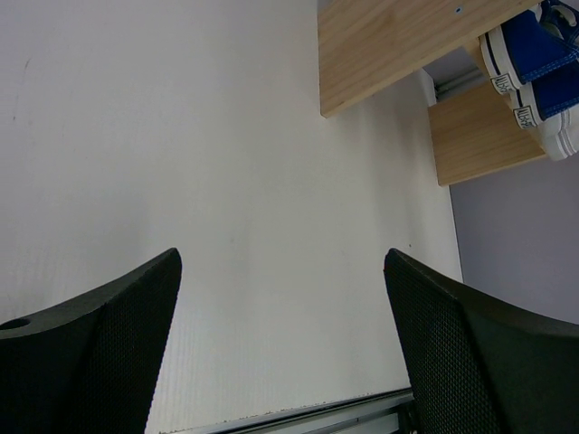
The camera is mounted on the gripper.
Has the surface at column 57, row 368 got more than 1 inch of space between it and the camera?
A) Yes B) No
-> A)
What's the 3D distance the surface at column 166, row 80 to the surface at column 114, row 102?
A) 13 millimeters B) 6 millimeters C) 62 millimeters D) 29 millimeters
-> C)
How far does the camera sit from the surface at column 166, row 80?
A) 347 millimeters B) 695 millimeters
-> A)
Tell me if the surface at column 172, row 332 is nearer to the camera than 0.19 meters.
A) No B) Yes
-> A)
